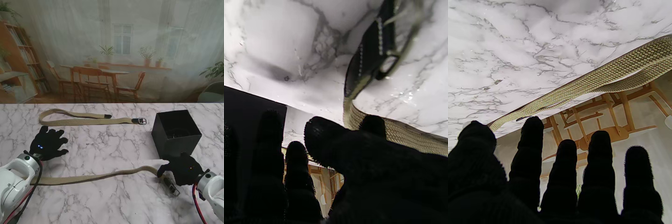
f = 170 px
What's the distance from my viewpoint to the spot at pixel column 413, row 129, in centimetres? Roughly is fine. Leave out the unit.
27

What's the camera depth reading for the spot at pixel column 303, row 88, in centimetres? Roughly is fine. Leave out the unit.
17

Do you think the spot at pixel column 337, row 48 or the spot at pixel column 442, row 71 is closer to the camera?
spot at pixel column 337, row 48

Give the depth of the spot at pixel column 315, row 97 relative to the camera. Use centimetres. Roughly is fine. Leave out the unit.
19

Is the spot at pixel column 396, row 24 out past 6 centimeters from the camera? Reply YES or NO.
YES

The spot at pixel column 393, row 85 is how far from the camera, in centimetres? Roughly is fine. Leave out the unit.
17

